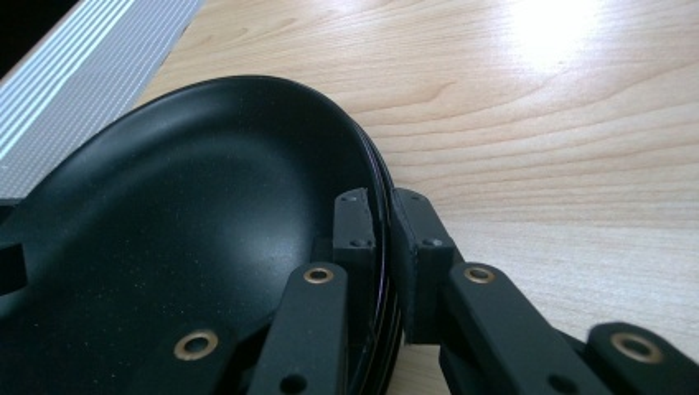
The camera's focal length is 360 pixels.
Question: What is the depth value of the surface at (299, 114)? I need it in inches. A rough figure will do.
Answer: about 7 in

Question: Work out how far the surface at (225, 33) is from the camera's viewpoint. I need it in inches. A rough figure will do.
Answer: about 13 in

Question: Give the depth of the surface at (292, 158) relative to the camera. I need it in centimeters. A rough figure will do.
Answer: about 18 cm

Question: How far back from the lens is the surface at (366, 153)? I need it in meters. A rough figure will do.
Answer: about 0.13 m

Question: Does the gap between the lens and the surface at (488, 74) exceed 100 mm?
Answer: yes

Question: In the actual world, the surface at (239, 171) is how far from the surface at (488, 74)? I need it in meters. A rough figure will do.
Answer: about 0.14 m

